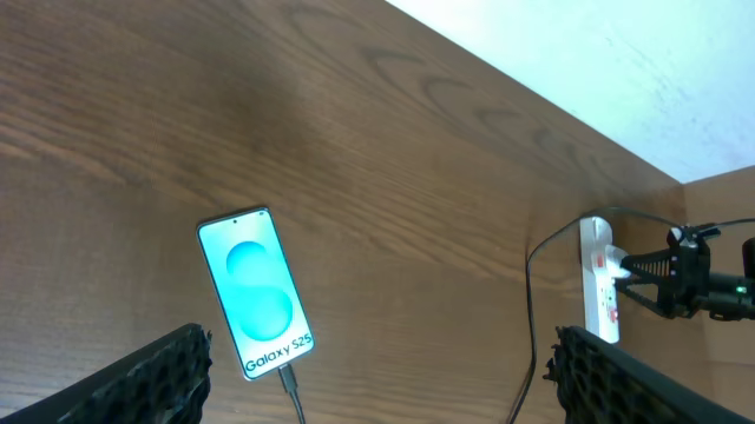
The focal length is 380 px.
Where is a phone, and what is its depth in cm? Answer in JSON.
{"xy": [244, 257], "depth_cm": 35.5}
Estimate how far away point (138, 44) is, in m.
0.354
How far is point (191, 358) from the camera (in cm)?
8.9
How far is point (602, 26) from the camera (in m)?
0.541
